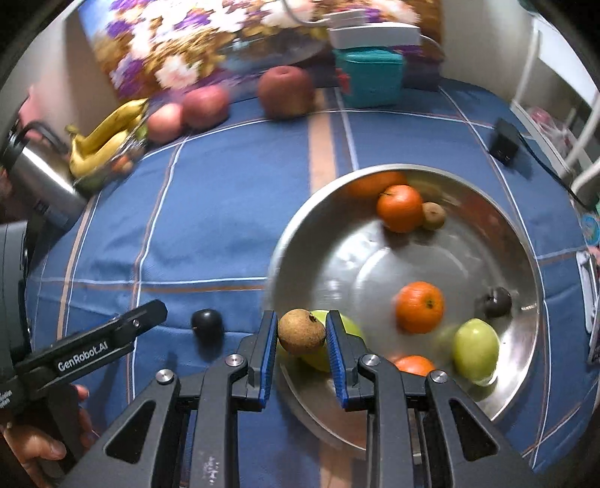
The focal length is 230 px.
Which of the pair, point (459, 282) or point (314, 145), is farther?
point (314, 145)

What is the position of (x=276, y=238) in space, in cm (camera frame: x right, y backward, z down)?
(-2.0, -20.0, -1.7)

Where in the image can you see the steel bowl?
[487,393]

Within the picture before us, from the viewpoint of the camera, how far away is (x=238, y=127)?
278mm

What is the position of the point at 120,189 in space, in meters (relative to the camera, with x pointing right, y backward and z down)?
(-0.299, -0.288, -0.116)

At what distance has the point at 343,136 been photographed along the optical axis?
0.780 feet

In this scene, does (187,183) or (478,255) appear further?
(187,183)

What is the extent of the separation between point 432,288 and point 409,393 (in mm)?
97

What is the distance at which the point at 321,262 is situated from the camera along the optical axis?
0.607 ft

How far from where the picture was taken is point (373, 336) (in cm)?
16.1

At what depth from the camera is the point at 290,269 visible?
0.17 metres

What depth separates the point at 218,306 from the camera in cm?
18.7

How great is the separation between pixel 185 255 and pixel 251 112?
0.23 metres

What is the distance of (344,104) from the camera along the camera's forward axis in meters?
0.27

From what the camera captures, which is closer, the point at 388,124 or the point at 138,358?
the point at 138,358

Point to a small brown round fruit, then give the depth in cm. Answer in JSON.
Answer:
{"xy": [302, 332], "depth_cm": 10.8}

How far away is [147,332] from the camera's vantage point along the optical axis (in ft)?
0.62

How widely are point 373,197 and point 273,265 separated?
0.10m

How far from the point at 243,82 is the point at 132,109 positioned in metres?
0.19

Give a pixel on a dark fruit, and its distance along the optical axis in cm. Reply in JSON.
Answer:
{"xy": [206, 322], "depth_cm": 16.5}
